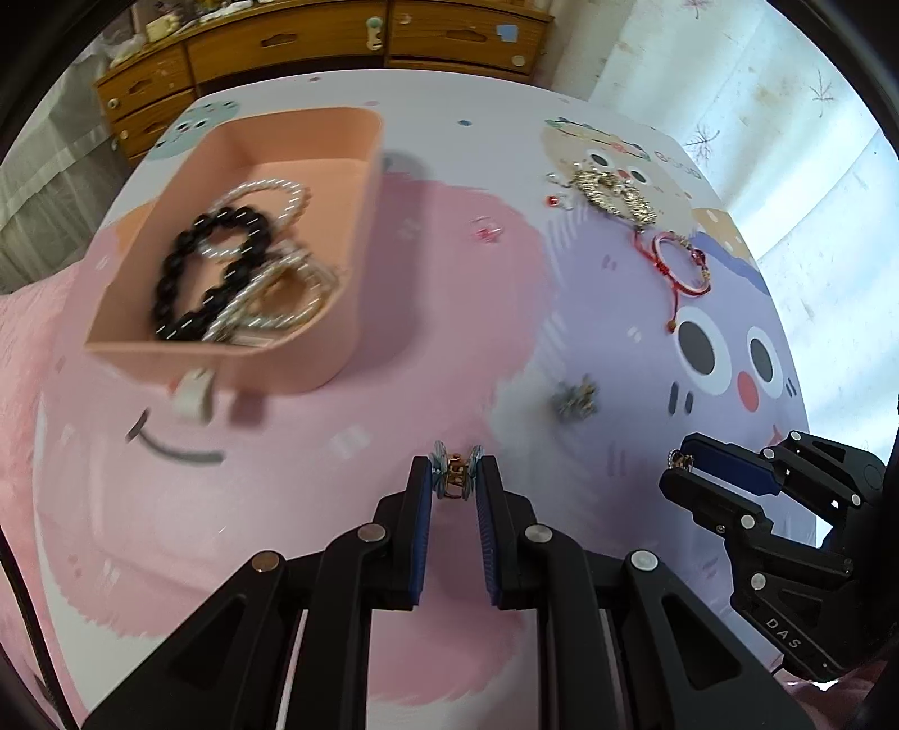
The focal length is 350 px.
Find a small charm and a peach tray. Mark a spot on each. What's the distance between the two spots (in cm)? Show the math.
Small charm: at (572, 401), depth: about 16.4 cm
Peach tray: at (329, 150), depth: about 19.2 cm
Gap in the image plane: about 22.4 cm
Depth gap = 19.2 - 16.4 = 2.8 cm
Straight-line distance = sqrt(gap in the image plane^2 + depth gap^2) = sqrt(22.4^2 + 2.8^2) = 22.6 cm
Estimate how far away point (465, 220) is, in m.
0.196
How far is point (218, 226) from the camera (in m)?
0.157
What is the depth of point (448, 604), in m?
0.128
